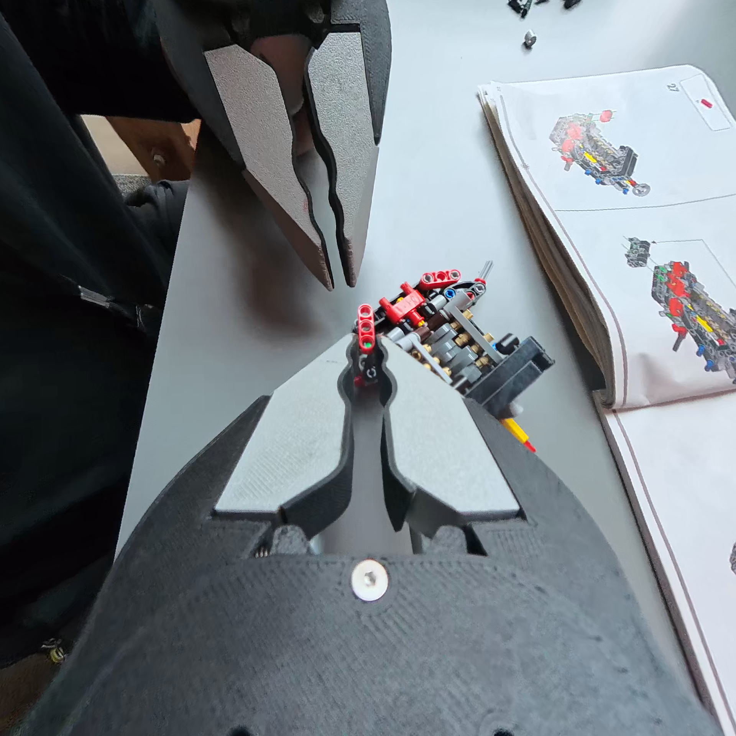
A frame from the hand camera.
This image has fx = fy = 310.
For this photo, is the point at (50, 43) or the point at (603, 517) closer to the camera?

the point at (603, 517)

Tell me the distance between the camera and the point at (285, 157). Answer in cm.

roughly 13.5 cm

What is the depth value of the point at (413, 449)? Answer in cm.

roughly 7.9 cm

Can you tell how far the point at (76, 181) is from the camera? Answer in cm.

roughly 17.9 cm

What distance is the point at (639, 334) from the camera at? Answer in cm.

roughly 17.2 cm

What's the range from the camera to the point at (183, 369)? Answer in cm.

roughly 18.4 cm

